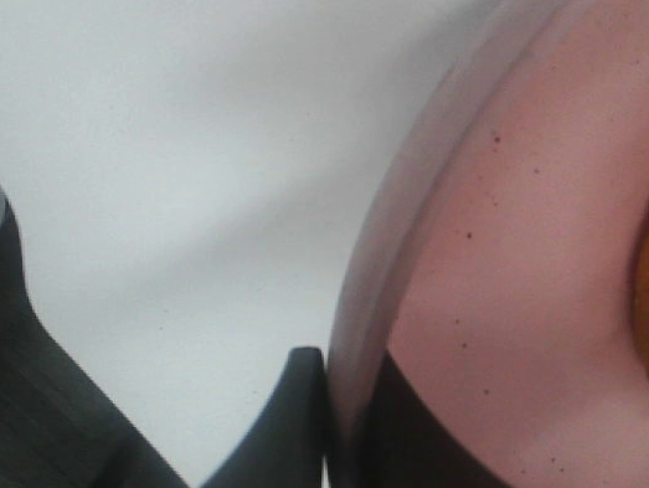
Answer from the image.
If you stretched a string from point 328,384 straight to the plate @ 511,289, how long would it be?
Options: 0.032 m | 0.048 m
0.048 m
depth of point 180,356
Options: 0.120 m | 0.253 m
0.253 m
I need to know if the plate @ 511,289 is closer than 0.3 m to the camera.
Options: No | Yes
Yes
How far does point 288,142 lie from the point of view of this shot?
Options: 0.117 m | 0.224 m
0.224 m
